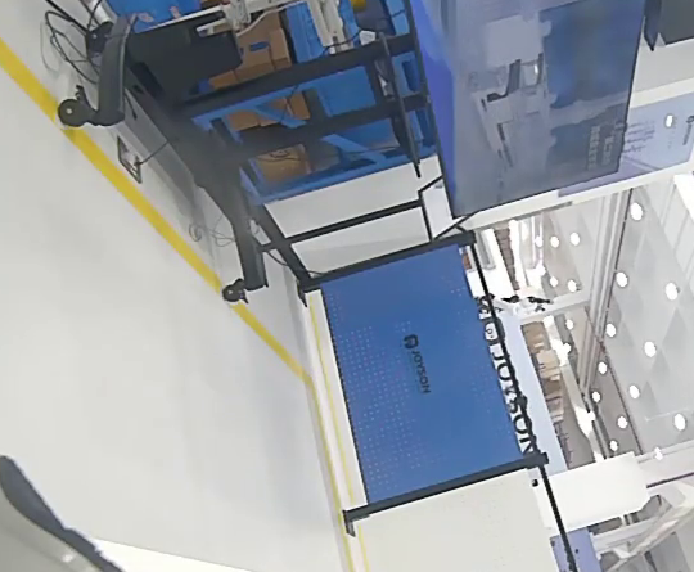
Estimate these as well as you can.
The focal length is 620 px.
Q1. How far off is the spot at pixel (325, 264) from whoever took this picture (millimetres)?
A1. 4068 millimetres

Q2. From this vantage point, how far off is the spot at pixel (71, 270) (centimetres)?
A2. 182.0 centimetres

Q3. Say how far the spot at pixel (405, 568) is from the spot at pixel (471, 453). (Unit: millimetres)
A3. 703 millimetres

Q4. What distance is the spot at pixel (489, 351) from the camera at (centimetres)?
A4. 349.6 centimetres

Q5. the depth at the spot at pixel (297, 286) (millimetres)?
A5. 4021 millimetres

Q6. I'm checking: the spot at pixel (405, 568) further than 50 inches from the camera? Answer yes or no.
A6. yes

